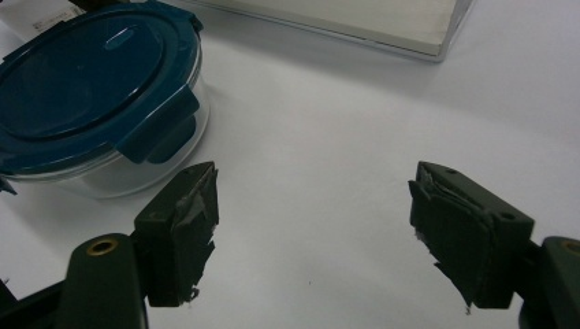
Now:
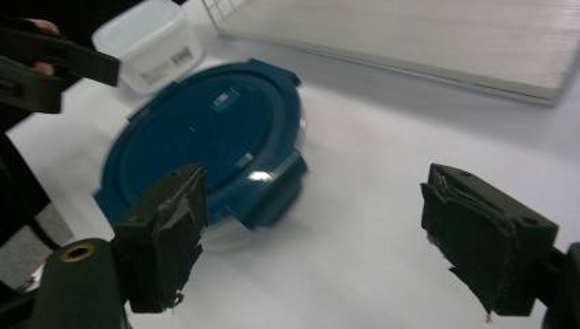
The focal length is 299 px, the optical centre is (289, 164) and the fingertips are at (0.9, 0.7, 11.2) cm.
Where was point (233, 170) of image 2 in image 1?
[118, 104]
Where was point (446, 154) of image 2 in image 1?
[347, 105]
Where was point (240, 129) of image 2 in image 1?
[129, 66]
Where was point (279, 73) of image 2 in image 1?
[177, 13]
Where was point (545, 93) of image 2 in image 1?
[432, 50]
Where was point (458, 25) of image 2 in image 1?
out of view
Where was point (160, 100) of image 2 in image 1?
[43, 39]
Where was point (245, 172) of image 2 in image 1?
[131, 106]
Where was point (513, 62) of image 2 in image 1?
[407, 21]
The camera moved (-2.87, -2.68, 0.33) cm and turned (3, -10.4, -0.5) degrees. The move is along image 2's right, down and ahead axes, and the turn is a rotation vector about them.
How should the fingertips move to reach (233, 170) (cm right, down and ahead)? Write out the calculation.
Match in image 1: (118, 104)
Lens distortion: small
Without the rotation = (118, 104) rotated by (-3, 10.4, 0.5) degrees = (185, 123)
Disparity in x = 185 − 233 = -48 px
Pixels from centre = 185 − 289 = -104 px
Depth = (focal length × move right − pixels from centre × move ahead) / disparity = (299 × (-2.87) − (-104) × 0.33) / (-48) = (-858.13 − (-34.32)) / (-48) = -823.81 / (-48) = 17.2 cm
Right of the camera = (x − centre x) × depth / focal length = (233 − 289) × 17.2 / 299 = -3.2 cm
Down from the camera = (y − centre y) × depth / focal length = (170 − 164) × 17.2 / 299 = 0.3 cm
From the fingertips = (right, down, depth) − fingertips = (-3.2, 0.3, 17.2) − (0.9, 0.7, 11.2) = (-4.1, -0.4, 6.0) cm
Between the fingers? no
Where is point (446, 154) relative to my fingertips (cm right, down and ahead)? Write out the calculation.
Match in image 1: (347, 105)
Lens distortion: small
Without the rotation = (347, 105) rotated by (-3, 10.4, 0.5) degrees = (406, 119)
Disparity in x = 406 − 446 = -40 px
Pixels from centre = 406 − 289 = 117 px
Depth = (focal length × move right − pixels from centre × move ahead) / disparity = (299 × (-2.87) − 117 × 0.33) / (-40) = (-858.13 − 38.61) / (-40) = -896.74 / (-40) = 22.4 cm
Right of the camera = (x − centre x) × depth / focal length = (446 − 289) × 22.4 / 299 = 11.8 cm
Down from the camera = (y − centre y) × depth / focal length = (154 − 164) × 22.4 / 299 = -0.7 cm
From the fingertips = (right, down, depth) − fingertips = (11.8, -0.7, 22.4) − (0.9, 0.7, 11.2) = (10.9, -1.4, 11.2) cm
Between the fingers? no
